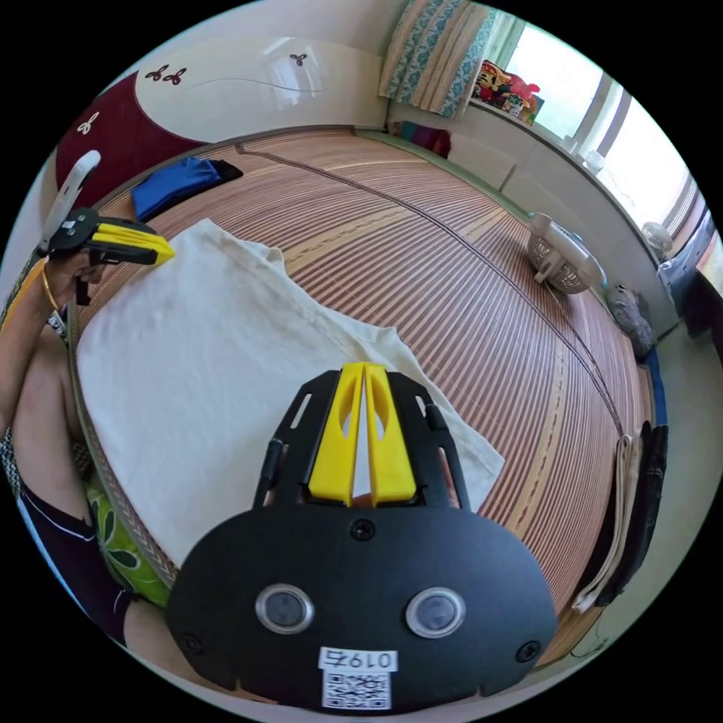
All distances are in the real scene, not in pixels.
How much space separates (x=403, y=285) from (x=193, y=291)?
40.3 centimetres

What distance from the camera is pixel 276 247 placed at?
346 mm

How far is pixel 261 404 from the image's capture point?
0.263 meters

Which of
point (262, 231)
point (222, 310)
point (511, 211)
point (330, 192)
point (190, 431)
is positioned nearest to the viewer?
point (190, 431)

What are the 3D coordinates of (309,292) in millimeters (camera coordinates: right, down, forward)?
(-90, -129, 345)

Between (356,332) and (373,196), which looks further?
(373,196)

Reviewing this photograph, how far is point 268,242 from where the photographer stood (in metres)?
0.381

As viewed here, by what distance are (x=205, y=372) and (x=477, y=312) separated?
0.532 meters

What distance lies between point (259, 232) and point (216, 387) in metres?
0.365

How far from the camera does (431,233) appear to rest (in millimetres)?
520

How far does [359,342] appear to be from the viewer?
310 mm

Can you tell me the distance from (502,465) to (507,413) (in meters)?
0.100

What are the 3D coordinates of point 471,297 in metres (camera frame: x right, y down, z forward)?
(0.257, -0.164, 0.439)

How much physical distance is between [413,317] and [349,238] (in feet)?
0.803

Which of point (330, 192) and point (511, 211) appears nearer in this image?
point (330, 192)

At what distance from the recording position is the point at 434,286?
42.1cm

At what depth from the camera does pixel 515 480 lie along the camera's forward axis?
0.289 metres

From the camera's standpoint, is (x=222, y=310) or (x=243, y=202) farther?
(x=243, y=202)

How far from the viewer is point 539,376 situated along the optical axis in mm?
396

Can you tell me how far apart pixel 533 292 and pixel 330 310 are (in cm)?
69.4

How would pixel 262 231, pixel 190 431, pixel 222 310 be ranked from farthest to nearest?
1. pixel 262 231
2. pixel 222 310
3. pixel 190 431

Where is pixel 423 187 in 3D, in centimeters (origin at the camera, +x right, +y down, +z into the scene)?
(27.6, -80.2, 71.7)

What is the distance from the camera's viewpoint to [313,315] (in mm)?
302
